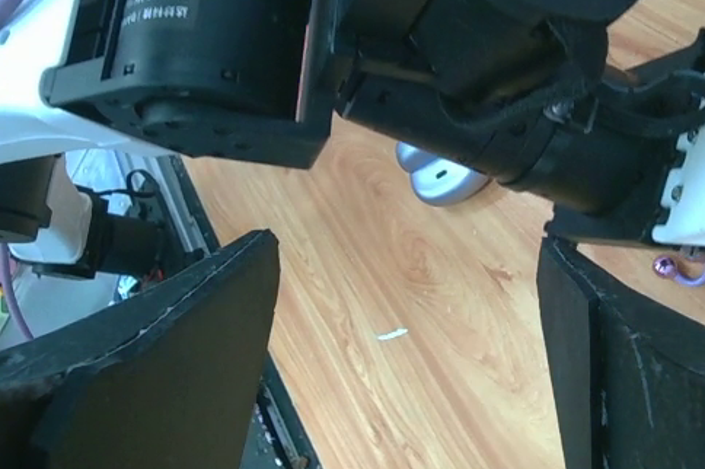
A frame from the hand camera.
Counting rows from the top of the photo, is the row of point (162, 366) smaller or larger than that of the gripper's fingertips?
Larger

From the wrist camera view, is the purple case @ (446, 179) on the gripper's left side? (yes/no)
No

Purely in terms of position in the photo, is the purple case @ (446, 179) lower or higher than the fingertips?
Higher

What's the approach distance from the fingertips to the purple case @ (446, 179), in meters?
0.18 m

